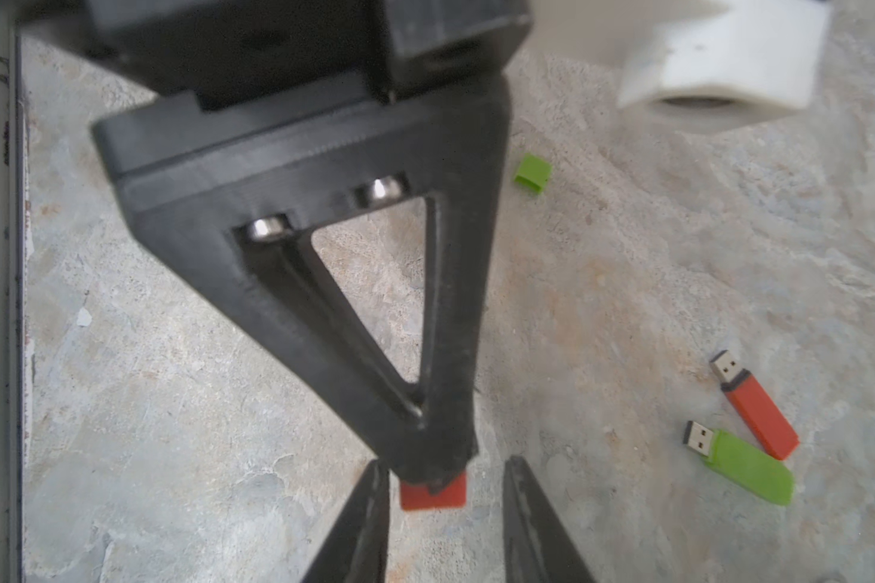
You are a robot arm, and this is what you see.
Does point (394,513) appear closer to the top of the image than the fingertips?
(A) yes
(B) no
B
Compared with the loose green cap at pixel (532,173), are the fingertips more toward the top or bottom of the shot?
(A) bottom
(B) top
A
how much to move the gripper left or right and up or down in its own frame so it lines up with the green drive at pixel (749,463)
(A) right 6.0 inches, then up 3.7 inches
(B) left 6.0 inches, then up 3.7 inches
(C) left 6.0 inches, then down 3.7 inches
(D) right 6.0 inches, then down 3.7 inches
D
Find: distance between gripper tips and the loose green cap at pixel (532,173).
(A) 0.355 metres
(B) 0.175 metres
B
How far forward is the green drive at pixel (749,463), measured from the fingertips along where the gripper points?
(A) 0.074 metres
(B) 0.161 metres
A
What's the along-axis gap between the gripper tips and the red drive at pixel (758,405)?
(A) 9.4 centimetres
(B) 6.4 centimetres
A
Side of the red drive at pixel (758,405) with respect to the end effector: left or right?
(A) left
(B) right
B
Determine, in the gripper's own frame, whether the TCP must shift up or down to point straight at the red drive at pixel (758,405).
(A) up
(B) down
B
